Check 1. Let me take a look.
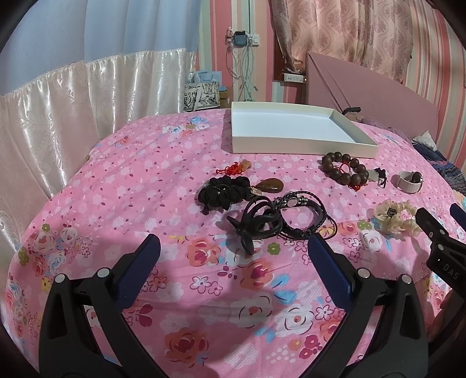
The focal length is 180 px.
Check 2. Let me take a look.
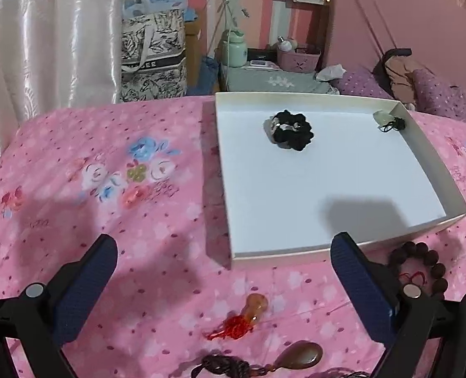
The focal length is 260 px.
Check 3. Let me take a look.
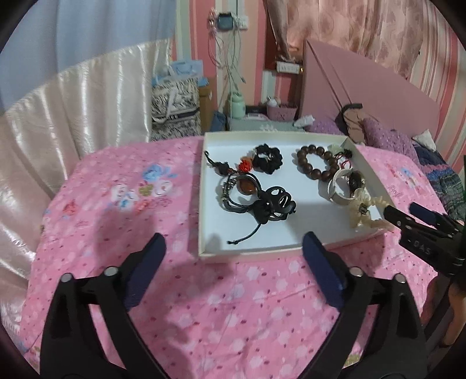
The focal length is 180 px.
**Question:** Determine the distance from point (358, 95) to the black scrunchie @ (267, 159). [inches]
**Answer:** approximately 45.1 inches

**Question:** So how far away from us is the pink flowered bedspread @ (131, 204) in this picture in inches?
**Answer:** approximately 9.7 inches

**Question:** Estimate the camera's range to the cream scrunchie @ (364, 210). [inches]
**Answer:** approximately 8.9 inches

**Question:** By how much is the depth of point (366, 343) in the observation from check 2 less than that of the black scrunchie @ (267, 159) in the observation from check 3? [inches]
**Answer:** 5.3 inches

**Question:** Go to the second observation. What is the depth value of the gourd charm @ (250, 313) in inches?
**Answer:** approximately 8.4 inches

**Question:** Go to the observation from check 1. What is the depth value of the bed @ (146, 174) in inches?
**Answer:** approximately 10.5 inches

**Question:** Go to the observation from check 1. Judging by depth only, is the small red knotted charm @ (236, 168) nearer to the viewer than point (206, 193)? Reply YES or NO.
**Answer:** NO

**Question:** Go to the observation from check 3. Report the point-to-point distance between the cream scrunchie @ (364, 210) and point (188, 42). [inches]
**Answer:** approximately 45.5 inches

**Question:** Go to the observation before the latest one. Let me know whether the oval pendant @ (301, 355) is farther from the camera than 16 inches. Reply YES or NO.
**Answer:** NO

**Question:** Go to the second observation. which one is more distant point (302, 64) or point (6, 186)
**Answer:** point (302, 64)

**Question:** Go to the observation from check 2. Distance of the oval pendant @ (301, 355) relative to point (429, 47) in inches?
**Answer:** approximately 59.7 inches

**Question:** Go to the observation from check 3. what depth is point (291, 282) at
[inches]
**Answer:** approximately 7.5 inches

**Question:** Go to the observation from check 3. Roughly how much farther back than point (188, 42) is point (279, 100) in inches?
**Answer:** approximately 10.2 inches

